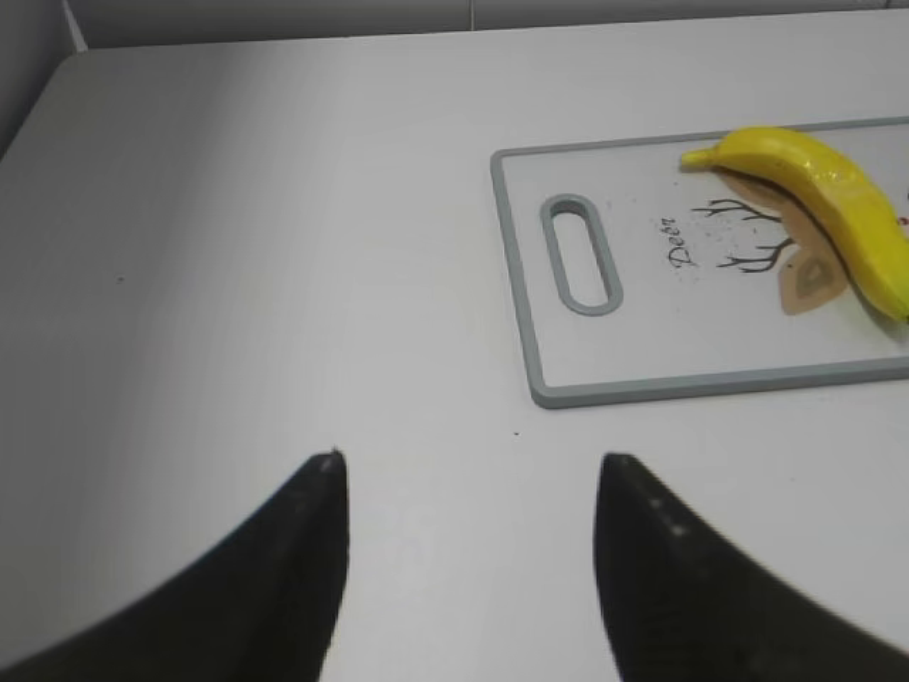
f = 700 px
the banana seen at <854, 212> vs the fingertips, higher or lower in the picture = higher
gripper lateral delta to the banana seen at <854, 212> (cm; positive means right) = +23.9
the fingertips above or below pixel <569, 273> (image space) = below
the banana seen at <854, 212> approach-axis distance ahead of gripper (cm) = 32.8
